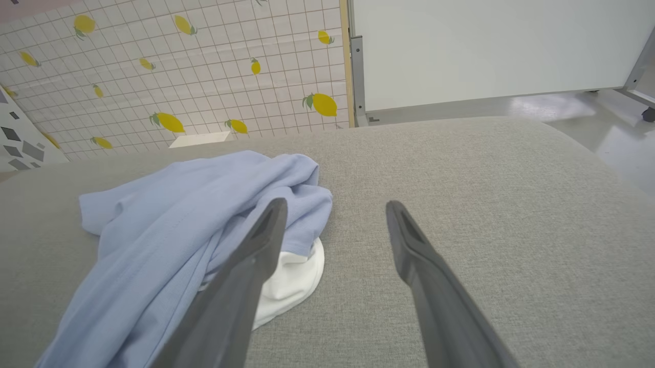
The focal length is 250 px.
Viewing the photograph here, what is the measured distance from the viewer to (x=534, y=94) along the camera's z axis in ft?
3.471

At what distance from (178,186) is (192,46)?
29.00 inches

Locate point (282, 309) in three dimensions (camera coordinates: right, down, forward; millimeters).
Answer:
(-36, 99, 195)

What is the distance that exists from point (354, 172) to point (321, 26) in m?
0.614

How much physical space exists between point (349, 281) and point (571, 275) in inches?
7.19

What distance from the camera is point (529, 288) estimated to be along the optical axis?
0.195m

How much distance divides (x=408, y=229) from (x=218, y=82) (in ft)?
3.038

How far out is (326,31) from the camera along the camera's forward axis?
74.6 cm

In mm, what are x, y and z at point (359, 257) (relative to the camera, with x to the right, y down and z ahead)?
(28, 67, 226)

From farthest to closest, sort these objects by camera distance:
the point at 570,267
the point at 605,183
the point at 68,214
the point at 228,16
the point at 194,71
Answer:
the point at 194,71
the point at 228,16
the point at 68,214
the point at 605,183
the point at 570,267

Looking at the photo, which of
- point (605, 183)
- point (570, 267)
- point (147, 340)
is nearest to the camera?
point (147, 340)

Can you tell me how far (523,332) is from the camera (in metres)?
0.173

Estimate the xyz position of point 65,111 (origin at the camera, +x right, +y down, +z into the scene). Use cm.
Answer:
(-100.0, -27.2, 91.2)

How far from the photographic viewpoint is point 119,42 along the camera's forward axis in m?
0.760

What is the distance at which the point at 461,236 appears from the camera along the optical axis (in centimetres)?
23.4

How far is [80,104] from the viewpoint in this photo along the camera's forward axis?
893mm

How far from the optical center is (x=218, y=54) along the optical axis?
78.9 centimetres

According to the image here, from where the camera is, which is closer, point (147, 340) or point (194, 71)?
point (147, 340)

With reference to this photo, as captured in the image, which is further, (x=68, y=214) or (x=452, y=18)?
(x=452, y=18)

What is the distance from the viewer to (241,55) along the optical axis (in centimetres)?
78.8

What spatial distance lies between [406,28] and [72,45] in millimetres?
1117

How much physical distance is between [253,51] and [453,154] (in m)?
0.707

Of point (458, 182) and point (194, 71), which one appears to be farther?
point (194, 71)
